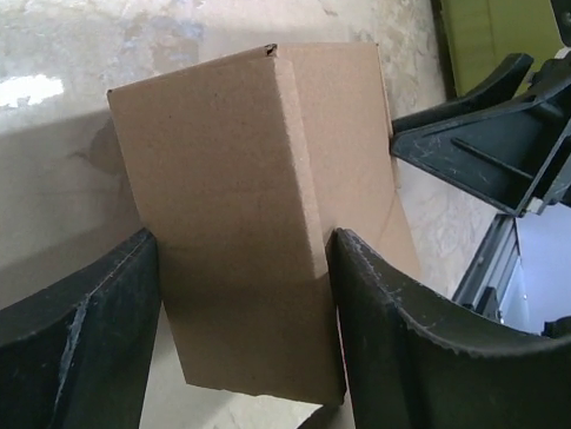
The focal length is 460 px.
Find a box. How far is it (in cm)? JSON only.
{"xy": [256, 150], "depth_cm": 11.8}
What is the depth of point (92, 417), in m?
0.084
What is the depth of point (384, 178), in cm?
23.6
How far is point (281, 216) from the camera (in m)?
0.120
